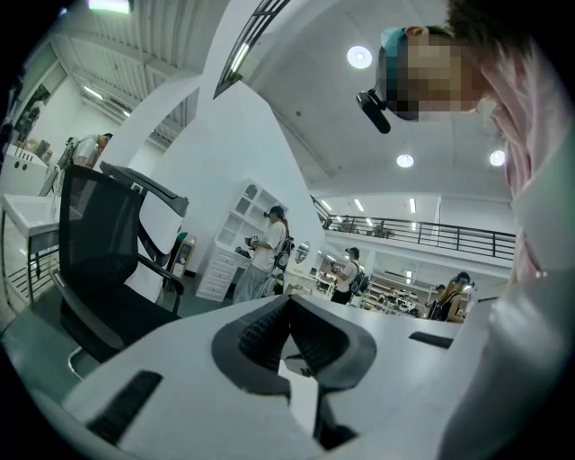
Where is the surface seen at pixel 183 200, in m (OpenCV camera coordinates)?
(-0.756, -0.205, 0.842)

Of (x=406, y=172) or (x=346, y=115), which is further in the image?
(x=406, y=172)

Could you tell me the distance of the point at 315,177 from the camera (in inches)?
261.65

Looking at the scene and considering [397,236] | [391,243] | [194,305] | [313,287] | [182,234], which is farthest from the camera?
[397,236]

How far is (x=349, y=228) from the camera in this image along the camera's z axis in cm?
571.5

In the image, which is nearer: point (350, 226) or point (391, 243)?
point (391, 243)

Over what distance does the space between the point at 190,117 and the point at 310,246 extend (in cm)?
372.6

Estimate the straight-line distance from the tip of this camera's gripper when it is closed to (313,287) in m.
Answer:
3.45

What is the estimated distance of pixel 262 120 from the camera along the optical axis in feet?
7.30

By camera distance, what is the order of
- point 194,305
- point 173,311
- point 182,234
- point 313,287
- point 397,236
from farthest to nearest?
point 397,236 > point 313,287 > point 182,234 > point 194,305 > point 173,311

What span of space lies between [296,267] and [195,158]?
9.789ft

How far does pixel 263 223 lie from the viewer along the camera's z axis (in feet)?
7.79

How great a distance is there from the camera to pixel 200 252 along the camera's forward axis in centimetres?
192.5

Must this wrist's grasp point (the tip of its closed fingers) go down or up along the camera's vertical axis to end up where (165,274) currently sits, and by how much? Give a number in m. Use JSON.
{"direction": "down", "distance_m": 0.198}

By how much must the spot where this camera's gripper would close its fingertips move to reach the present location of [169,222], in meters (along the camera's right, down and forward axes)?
(-0.756, -0.094, 0.593)

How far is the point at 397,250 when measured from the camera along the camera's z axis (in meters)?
3.59

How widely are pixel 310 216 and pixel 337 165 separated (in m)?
4.23

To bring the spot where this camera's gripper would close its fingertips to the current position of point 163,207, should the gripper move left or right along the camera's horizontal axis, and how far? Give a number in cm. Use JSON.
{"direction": "left", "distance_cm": 75.9}

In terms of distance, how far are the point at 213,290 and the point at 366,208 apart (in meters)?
7.39

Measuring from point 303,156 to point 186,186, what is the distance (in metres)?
5.61

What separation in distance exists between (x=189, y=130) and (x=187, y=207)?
5.430 feet

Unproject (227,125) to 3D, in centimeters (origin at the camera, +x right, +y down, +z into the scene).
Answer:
(-101.3, -177.5, 187.7)

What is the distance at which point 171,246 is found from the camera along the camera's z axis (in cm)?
81.9

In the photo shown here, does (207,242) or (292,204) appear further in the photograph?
(292,204)

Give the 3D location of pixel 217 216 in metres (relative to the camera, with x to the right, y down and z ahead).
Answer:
(-1.103, -0.188, 2.022)

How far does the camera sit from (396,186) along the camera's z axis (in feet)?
15.33

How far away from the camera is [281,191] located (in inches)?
105.16
